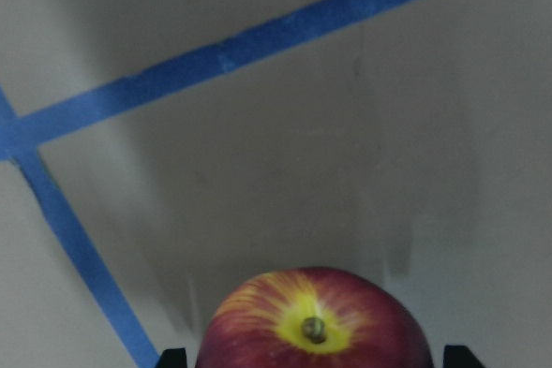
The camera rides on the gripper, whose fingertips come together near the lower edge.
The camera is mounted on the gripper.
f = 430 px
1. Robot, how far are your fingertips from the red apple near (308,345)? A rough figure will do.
Something like 3 cm.
